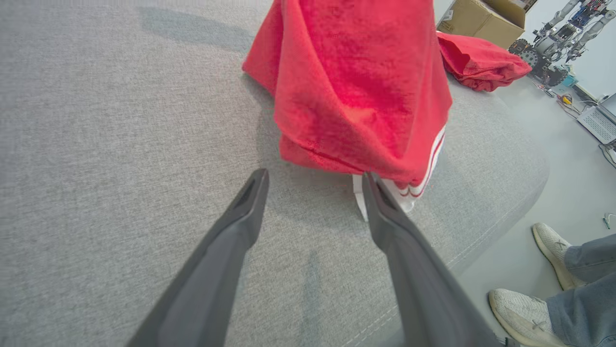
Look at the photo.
farther from viewpoint point column 341, row 259 vs the cardboard box @ column 481, row 19: cardboard box @ column 481, row 19
farther from viewpoint point column 127, row 119 vs point column 212, row 102: point column 212, row 102
point column 54, row 26 range from camera (inches): 7.0
